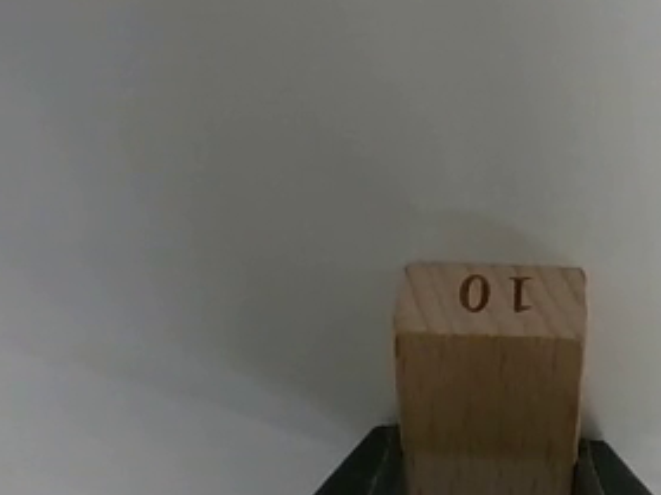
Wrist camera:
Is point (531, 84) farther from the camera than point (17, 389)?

Nope.

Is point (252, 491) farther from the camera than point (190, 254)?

Yep.

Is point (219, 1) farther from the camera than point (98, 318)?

Nope.

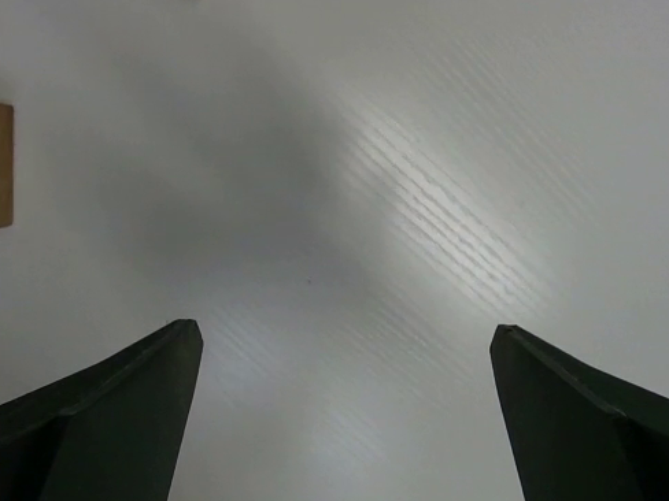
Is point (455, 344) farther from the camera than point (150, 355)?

Yep.

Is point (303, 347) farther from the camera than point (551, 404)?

Yep.

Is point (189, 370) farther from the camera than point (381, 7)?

Nope.

